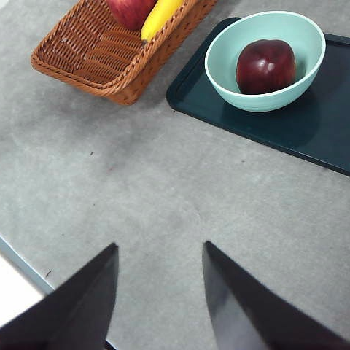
Which is the more faraway one, the plum @ 265,65 or the basket @ 102,58? Tell me briefly. -> Farther: the basket
Depth check: which is nearer the camera, the tray @ 343,123 or the banana @ 158,16? Answer in a sentence. -> The tray is closer to the camera.
Test: the bowl @ 227,79 width greater than 8 centimetres? (yes/no) -> Yes
